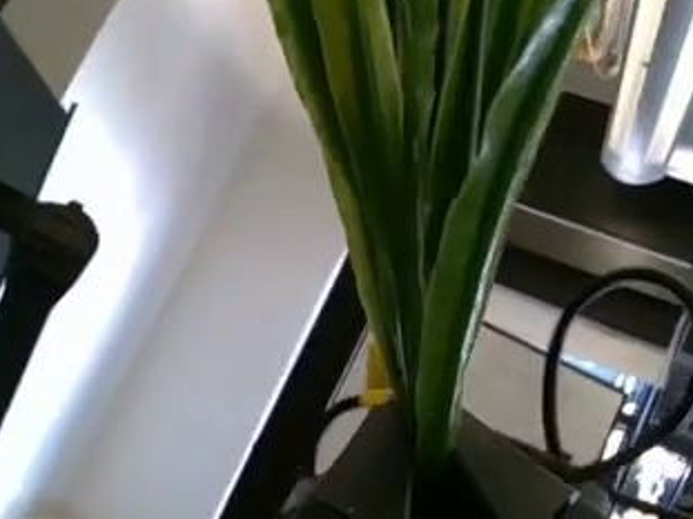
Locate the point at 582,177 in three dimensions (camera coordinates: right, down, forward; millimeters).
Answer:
(1254, -431, 3844)

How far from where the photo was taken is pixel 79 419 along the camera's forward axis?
3.374m

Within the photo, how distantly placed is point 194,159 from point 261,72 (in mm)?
583

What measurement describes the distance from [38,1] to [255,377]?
5.857ft

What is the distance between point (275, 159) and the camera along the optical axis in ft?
12.067

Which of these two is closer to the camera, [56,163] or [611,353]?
[56,163]

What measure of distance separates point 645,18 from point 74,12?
1.817 m

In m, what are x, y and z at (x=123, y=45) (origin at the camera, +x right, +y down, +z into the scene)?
(-0.821, -0.785, 2.758)

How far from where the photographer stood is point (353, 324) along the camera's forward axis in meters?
0.555

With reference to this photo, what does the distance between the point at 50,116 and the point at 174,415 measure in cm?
151.1

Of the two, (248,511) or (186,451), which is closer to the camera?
(248,511)

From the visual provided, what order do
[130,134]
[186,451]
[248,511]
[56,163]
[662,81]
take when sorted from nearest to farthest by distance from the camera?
[248,511], [662,81], [56,163], [130,134], [186,451]

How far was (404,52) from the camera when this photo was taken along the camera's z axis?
92 millimetres

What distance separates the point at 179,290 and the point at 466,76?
3594 millimetres

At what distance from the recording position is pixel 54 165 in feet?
8.759

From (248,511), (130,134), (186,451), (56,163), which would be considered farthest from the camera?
(186,451)

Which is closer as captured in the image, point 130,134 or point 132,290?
point 130,134

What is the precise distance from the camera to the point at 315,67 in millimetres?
93

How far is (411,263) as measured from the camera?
0.093 metres

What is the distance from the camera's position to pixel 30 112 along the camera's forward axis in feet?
8.098

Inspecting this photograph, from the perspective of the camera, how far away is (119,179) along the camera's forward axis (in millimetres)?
3036

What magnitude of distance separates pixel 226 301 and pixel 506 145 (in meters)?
3.489

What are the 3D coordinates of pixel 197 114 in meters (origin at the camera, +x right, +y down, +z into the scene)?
(-0.667, -0.643, 3.323)
